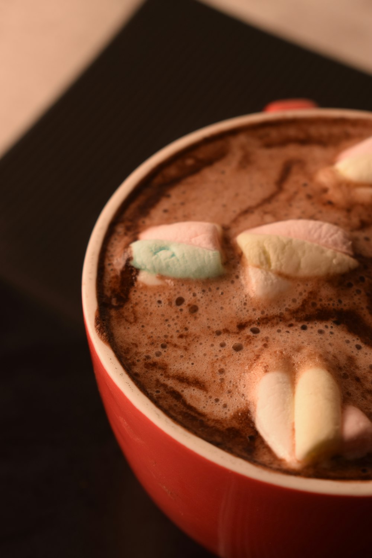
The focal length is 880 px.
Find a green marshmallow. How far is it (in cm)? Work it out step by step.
Pixel: (176, 260)
Edge pixels: (132, 253), (223, 266)
Apparent span = √((223 - 132)² + (266 - 253)²) = 92 px
Physical span ≈ 1.7 cm
Distance from the camera = focal length · physical span / apparent span = 880 · 1.7 / 92 = 16.3 cm
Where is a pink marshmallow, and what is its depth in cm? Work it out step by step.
Pixel: (310, 233)
Edge pixels: (246, 231), (350, 240)
Apparent span = √((350 - 246)² + (240 - 231)²) = 104 px
Physical span ≈ 2.0 cm
Distance from the camera = focal length · physical span / apparent span = 880 · 2.0 / 104 = 16.9 cm
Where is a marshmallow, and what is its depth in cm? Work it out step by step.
Pixel: (292, 255)
Edge pixels: (239, 245), (356, 266)
Apparent span = √((356 - 239)² + (266 - 245)²) = 119 px
Physical span ≈ 2.2 cm
Distance from the camera = focal length · physical span / apparent span = 880 · 2.2 / 119 = 16.3 cm
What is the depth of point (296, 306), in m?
0.167
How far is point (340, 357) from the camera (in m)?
0.162
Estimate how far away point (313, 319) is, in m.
0.166
